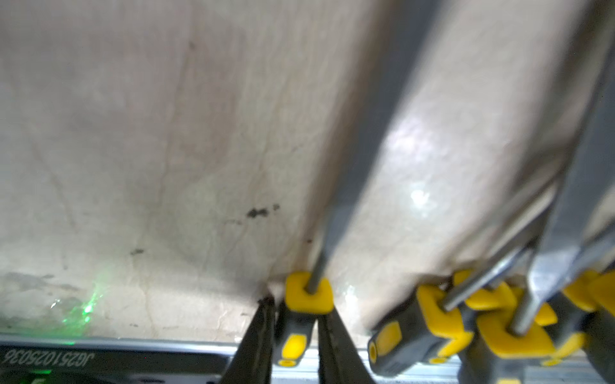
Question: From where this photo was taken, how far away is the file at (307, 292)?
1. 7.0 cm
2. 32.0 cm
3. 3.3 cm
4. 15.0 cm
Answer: 1

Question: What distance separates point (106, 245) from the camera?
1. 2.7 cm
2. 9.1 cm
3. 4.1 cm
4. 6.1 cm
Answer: 4

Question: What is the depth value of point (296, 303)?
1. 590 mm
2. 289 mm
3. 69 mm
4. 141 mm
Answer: 3

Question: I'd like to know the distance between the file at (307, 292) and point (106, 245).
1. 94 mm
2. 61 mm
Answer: 2

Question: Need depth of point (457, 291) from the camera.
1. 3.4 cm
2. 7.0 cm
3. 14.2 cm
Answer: 2

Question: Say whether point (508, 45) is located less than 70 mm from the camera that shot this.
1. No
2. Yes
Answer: 2

